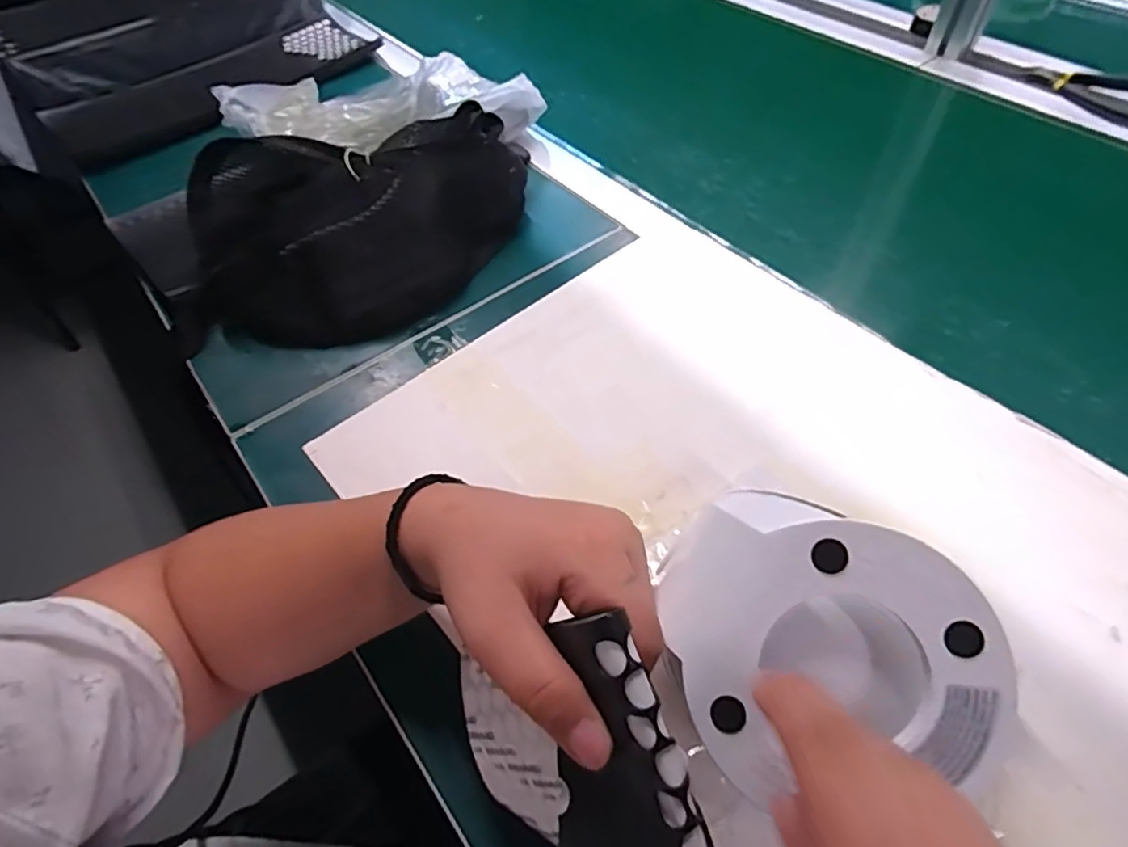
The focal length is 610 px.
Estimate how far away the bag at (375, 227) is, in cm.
46.8
